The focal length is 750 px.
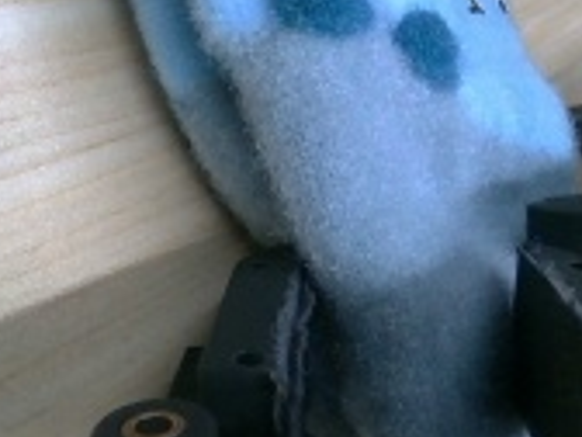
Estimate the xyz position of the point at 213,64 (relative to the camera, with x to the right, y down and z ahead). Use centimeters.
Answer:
(-0.9, -1.8, 9.1)

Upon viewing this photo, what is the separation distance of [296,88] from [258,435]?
4.0cm

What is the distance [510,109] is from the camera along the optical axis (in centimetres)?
11.3

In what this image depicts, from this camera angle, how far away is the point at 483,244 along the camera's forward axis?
101 millimetres

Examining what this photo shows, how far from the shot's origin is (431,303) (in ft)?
0.301

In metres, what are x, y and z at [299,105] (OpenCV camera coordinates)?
(0.001, -0.013, 0.088)

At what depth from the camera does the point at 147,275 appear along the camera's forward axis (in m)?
0.100

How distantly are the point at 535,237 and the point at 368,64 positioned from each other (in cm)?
3.2

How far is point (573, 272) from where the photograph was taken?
3.34 inches

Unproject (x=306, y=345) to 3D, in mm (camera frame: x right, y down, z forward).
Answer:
(2, 15, 87)

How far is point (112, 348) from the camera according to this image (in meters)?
0.094

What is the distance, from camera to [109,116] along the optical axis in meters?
0.103

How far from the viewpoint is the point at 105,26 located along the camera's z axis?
0.104 metres

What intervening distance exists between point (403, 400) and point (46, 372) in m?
0.042

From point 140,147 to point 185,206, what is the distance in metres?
0.010

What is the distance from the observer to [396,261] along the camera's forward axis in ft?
0.296

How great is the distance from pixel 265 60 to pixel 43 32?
32 millimetres

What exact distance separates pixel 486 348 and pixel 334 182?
30mm
